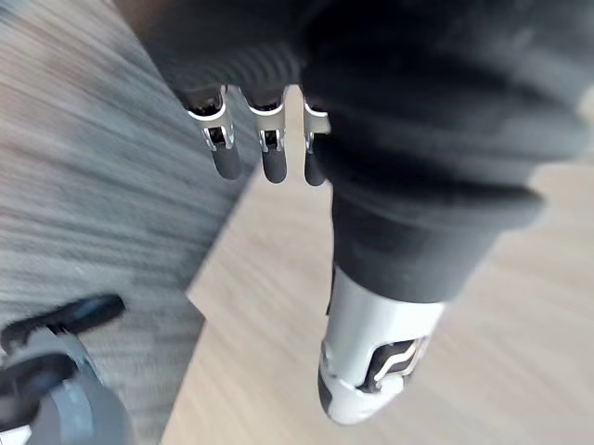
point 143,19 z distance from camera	0.063m
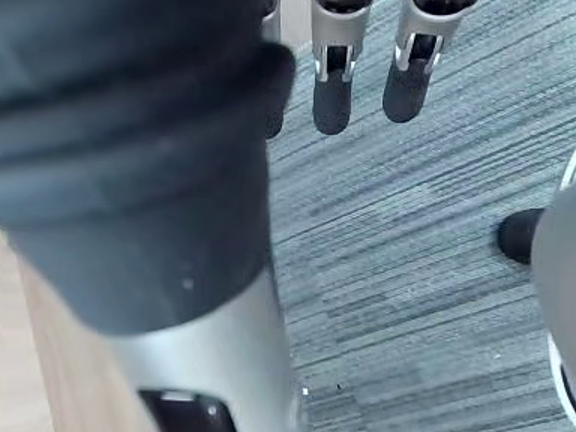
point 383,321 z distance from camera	0.608m
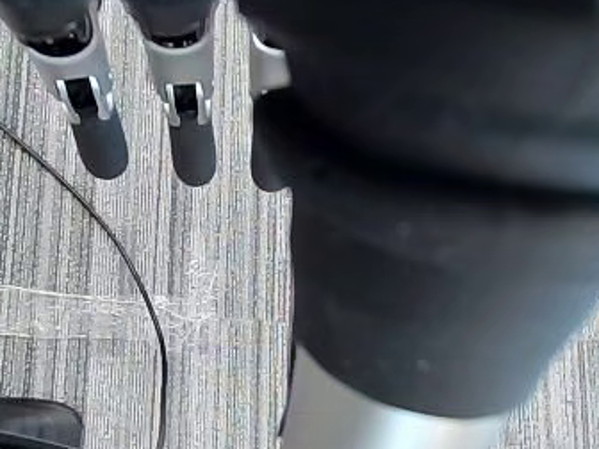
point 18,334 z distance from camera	0.532m
